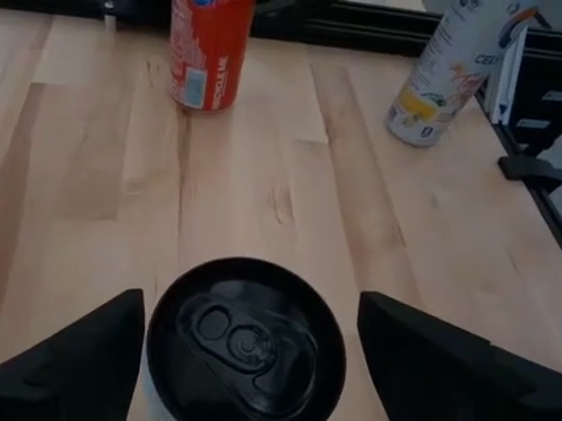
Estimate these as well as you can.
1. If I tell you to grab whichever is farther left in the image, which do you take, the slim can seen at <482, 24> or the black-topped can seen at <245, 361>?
the black-topped can
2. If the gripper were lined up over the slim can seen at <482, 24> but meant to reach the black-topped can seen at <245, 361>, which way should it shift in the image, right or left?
left
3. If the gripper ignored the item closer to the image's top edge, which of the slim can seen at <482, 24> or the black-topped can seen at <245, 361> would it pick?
the black-topped can
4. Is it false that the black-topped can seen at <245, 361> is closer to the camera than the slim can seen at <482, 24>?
no
